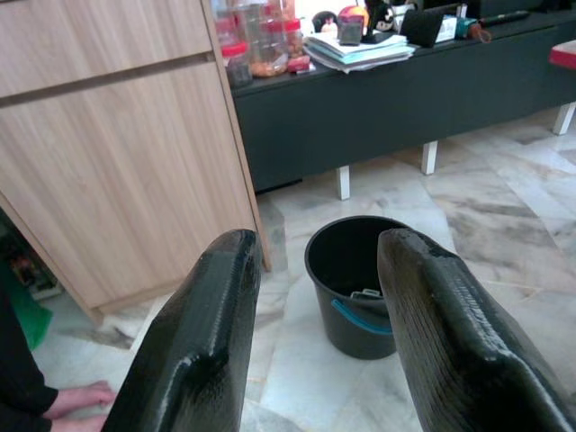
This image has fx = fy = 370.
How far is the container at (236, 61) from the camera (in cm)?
94.3
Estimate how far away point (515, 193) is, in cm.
132.7
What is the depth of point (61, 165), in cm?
81.2
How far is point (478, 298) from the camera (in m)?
0.063
